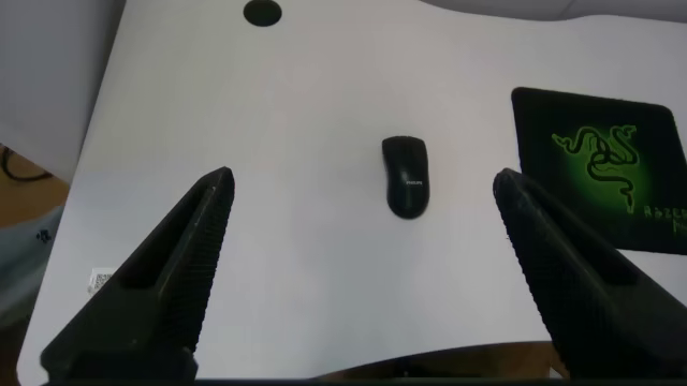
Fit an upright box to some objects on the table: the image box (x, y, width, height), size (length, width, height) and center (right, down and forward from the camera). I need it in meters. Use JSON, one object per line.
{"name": "black computer mouse", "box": [382, 136, 47, 83], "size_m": [0.105, 0.054, 0.036], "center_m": [0.079, -0.020, 0.448]}

